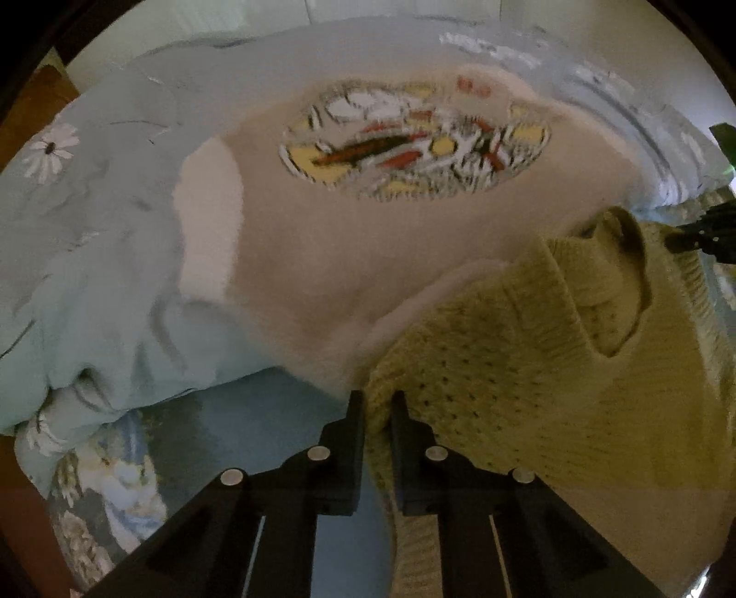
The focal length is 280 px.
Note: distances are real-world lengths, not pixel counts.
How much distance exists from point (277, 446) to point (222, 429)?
0.166 ft

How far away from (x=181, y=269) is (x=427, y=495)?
18.2cm

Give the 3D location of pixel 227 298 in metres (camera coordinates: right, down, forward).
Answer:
(-0.084, -0.012, 0.150)

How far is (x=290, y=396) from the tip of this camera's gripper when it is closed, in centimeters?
9.2

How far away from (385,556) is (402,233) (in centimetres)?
22.5

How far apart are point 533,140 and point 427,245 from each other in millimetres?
168

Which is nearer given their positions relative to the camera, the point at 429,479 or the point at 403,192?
the point at 429,479

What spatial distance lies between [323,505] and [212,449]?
17.6cm

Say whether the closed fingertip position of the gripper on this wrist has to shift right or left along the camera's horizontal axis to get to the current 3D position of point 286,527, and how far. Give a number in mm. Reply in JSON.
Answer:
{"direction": "left", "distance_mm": 19}

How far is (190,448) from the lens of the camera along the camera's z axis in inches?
7.36

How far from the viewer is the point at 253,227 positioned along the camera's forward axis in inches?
6.19

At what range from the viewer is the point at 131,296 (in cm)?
14.0

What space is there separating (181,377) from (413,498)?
0.542ft

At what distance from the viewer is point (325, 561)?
15.2 cm

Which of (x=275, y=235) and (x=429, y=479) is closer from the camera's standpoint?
(x=429, y=479)

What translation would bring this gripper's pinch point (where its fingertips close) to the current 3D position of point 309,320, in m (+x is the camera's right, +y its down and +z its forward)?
(-0.034, -0.034, 0.025)

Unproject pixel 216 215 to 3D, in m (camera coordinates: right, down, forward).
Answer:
(-0.100, -0.067, 0.153)

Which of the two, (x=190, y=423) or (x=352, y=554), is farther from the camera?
(x=190, y=423)

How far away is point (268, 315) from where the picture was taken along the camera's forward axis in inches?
6.00

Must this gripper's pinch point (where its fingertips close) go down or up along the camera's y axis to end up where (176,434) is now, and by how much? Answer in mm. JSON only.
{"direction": "down", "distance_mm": 67}

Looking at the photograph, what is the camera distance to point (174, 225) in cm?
14.7

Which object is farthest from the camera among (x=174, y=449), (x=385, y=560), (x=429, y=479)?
(x=174, y=449)

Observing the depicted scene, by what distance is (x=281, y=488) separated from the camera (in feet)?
0.208

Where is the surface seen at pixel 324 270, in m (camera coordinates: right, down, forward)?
(-0.028, -0.029, 0.162)

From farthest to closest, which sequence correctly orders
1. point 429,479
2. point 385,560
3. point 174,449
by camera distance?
1. point 174,449
2. point 385,560
3. point 429,479

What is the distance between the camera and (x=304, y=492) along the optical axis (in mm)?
62

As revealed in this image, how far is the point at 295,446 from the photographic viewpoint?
0.608ft
